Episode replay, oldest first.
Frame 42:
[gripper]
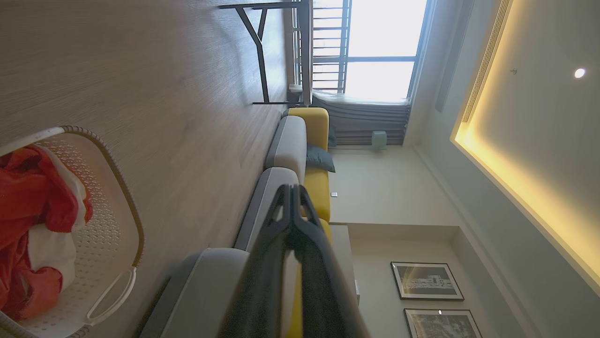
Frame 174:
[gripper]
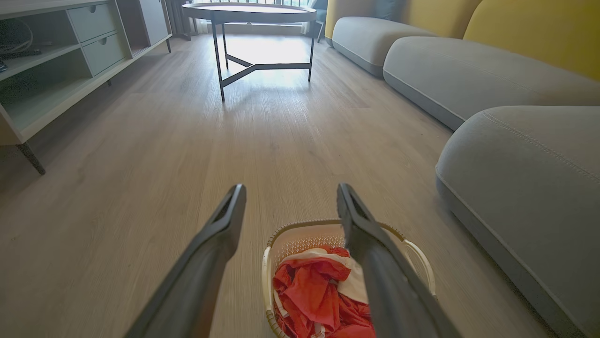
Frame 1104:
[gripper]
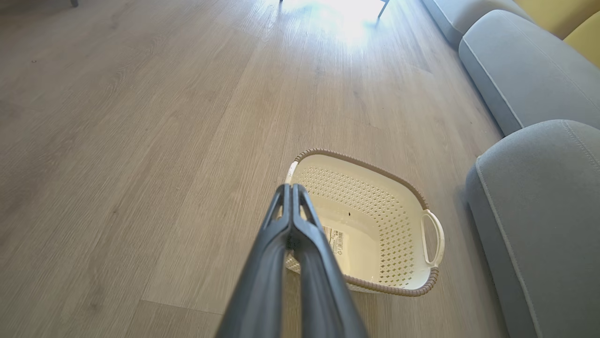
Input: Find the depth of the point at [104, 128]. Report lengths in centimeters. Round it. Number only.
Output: 54
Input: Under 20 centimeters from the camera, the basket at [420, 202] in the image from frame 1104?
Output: no
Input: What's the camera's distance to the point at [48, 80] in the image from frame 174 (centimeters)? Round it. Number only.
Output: 101
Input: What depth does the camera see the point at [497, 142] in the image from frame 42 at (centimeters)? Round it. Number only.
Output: 219
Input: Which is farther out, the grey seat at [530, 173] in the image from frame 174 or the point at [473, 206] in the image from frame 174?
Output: point at [473, 206] in the image from frame 174
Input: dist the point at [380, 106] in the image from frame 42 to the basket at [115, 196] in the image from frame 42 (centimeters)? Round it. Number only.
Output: 381
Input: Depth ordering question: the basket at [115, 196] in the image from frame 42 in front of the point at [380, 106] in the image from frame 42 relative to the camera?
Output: yes
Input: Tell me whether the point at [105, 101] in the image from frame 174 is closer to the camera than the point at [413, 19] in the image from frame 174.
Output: yes
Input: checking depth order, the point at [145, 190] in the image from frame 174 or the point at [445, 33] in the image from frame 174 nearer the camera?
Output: point at [145, 190] in the image from frame 174
